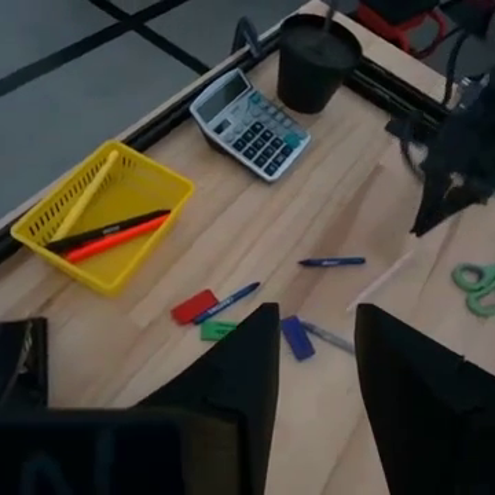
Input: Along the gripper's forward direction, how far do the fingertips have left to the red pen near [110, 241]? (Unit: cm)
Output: Roughly 35.3 centimeters ahead of the tips.
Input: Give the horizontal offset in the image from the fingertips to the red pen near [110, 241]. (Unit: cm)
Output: 19.6 centimeters left, more or less.
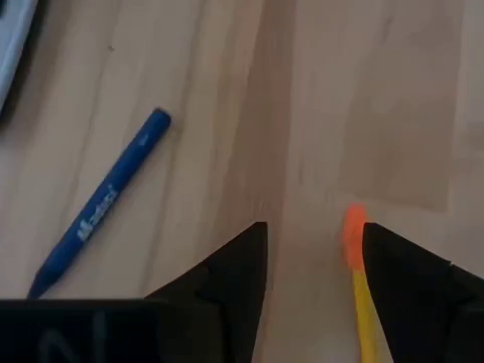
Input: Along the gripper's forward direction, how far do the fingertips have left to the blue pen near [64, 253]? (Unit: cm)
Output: Roughly 1.0 centimeters ahead of the tips.
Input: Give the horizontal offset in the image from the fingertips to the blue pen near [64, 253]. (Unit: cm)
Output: 9.7 centimeters left, more or less.
